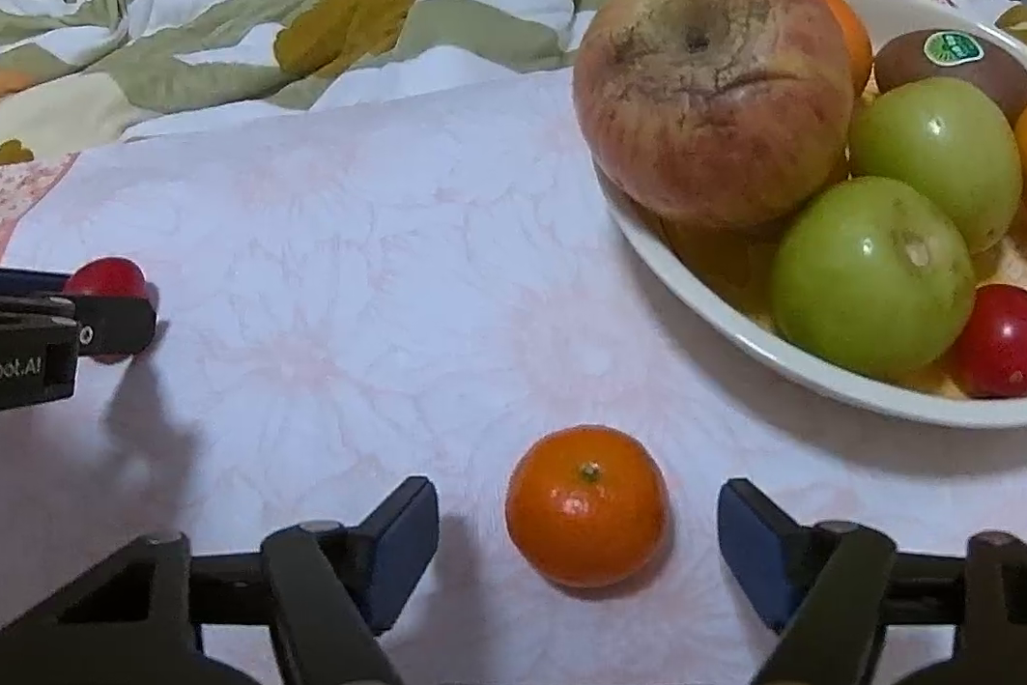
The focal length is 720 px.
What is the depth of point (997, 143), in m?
0.178
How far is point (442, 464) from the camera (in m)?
0.185
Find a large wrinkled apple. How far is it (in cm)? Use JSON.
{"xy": [708, 91], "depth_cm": 14.8}
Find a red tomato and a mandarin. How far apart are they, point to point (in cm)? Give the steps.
Red tomato: at (1004, 342), depth ≈ 16.6 cm
Mandarin: at (585, 506), depth ≈ 13.0 cm
Offset across the image ≈ 11.5 cm
Depth offset = 16.6 − 13.0 = 3.6 cm
Total distance = √(offset across the image² + depth offset²) = √(11.5² + 3.6²) = 12.1 cm
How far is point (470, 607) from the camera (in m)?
0.163
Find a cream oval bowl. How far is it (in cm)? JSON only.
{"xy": [872, 394], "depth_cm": 15.3}
